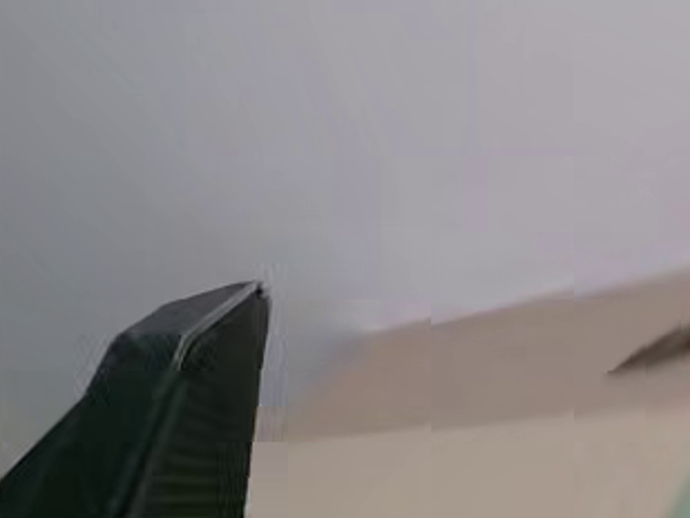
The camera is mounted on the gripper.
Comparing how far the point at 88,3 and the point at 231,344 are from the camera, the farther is the point at 88,3.
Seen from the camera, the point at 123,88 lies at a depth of 91 centimeters.
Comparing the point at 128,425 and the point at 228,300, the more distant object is the point at 228,300.
